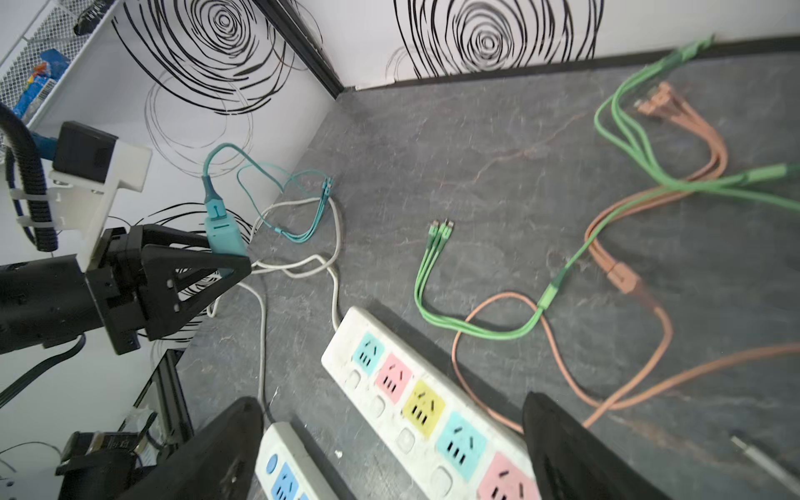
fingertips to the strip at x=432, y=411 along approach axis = 10.2 centimetres
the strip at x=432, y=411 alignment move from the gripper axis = Right by 4.0 centimetres and down by 15.1 centimetres
